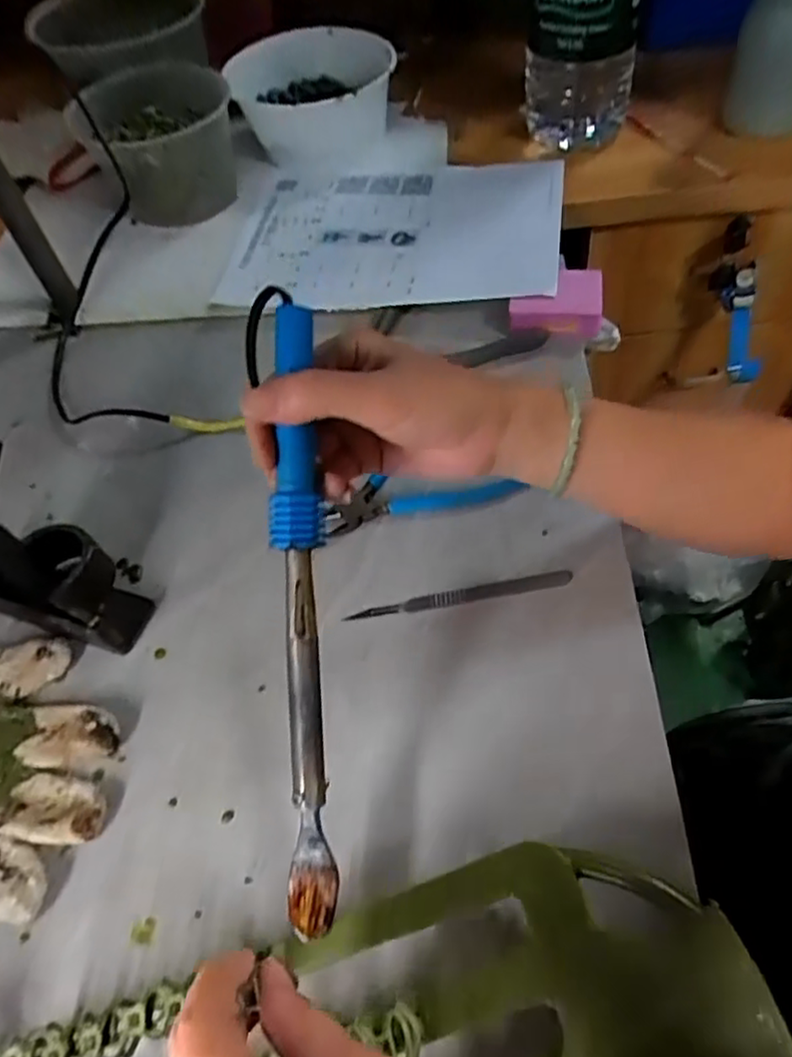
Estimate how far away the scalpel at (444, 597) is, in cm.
42.6
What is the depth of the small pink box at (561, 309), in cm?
55.5
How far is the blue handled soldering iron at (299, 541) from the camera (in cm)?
30.7
